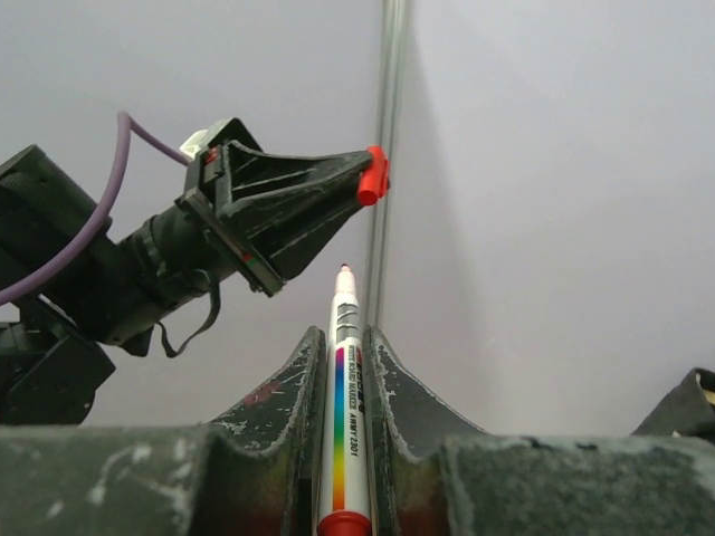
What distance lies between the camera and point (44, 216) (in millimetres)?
261

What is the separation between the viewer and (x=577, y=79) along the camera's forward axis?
709mm

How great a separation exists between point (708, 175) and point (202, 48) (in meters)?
0.712

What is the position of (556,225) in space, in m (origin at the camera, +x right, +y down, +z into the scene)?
(0.308, -0.066, 0.741)

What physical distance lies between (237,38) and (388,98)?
0.314 metres

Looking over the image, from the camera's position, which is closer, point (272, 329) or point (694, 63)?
point (694, 63)

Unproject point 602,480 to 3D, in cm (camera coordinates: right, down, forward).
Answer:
(1.7, 1.4, 3.2)

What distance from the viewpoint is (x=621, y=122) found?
669 millimetres

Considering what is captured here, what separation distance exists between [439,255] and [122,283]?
0.671 meters

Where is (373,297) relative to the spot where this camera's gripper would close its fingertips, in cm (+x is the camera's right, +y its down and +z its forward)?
(3.6, 3.9, 83.9)

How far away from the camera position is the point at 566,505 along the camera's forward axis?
0.031 m

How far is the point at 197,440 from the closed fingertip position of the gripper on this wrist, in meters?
0.113

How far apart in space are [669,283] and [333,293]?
0.544 m

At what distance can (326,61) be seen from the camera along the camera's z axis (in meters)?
0.859

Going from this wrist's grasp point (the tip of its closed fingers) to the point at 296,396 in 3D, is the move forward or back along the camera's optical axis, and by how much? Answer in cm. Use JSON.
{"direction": "back", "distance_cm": 5.8}

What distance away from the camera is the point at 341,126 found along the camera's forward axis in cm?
90.1

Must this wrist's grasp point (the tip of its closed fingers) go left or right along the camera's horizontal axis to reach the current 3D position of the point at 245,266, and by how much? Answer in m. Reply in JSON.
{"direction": "left", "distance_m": 0.061}

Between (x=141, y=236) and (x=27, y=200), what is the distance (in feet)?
0.200

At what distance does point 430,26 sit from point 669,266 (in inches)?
22.76

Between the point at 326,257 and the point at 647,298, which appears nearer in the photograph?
the point at 647,298

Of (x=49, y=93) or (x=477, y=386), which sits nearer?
(x=49, y=93)

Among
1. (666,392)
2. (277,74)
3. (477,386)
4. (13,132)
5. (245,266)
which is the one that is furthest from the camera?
(477,386)

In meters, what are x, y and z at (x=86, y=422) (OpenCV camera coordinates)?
(-0.363, 0.207, 0.644)

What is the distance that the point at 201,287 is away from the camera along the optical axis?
0.999ft

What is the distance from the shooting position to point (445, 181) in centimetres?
87.9

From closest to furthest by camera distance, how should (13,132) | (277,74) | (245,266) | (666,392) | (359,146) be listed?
(245,266)
(13,132)
(666,392)
(277,74)
(359,146)

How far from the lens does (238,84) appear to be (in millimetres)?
757
